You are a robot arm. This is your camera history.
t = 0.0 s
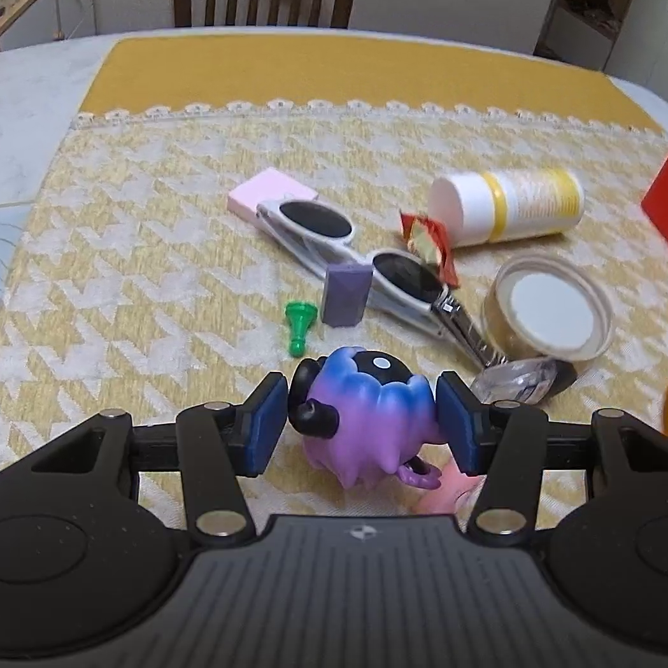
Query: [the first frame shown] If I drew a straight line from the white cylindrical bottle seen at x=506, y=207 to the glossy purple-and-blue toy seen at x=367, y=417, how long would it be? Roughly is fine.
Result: roughly 183mm
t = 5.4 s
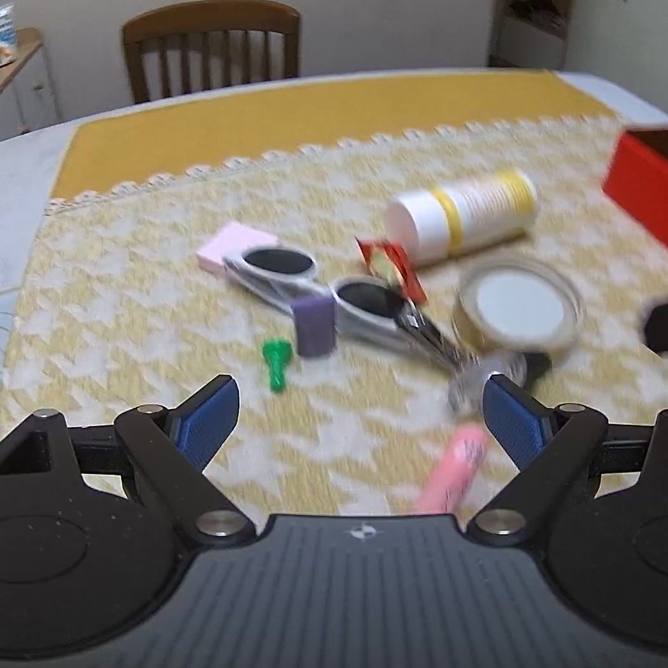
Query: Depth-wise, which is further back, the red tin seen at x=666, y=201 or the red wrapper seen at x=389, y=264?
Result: the red tin
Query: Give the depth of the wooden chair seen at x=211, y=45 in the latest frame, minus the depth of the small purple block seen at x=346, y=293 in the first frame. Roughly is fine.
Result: 799mm
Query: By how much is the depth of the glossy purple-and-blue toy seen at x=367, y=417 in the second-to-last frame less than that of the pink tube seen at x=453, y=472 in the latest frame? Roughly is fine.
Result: 49mm
